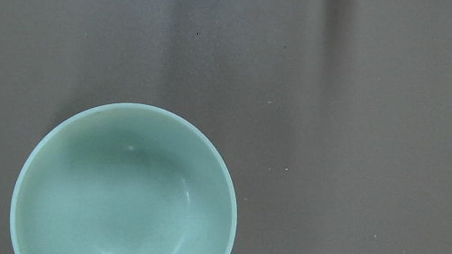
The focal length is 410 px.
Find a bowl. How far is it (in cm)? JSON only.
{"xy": [124, 201], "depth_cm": 29.8}
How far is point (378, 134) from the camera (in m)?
0.320
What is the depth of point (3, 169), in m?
0.302
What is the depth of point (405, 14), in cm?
33.4
